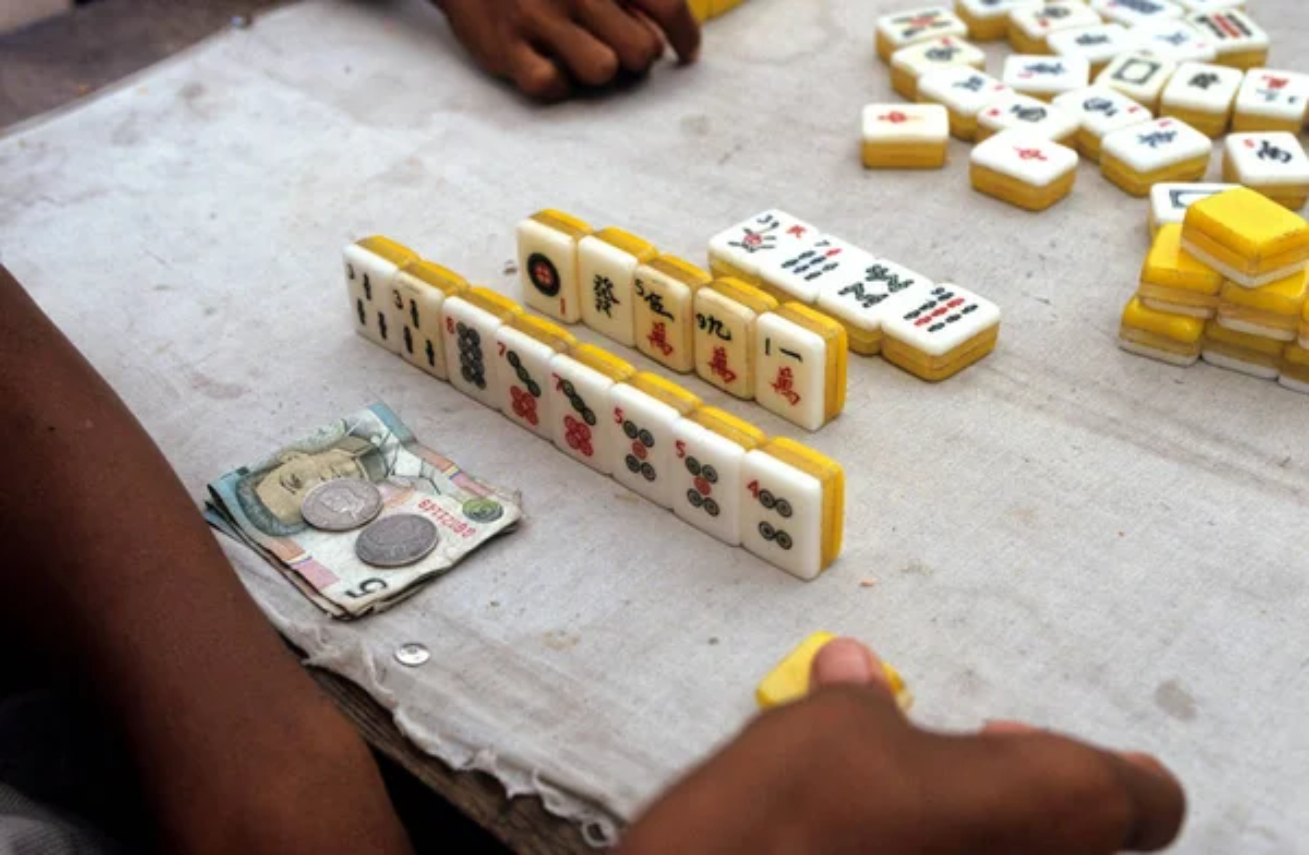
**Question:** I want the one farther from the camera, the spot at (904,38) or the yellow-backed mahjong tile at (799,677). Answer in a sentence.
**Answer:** The more distant is the spot at (904,38).

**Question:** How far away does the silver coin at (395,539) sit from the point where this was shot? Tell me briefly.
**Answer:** Maybe 626 millimeters.

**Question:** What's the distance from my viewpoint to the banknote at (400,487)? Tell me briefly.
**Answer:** 650 millimeters, roughly.

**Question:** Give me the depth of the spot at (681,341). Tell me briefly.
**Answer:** About 684 millimeters.

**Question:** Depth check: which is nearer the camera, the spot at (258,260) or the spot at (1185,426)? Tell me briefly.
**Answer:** The spot at (1185,426), I think.

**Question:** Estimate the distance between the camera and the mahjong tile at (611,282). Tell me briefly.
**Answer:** Estimated at 696 millimeters.

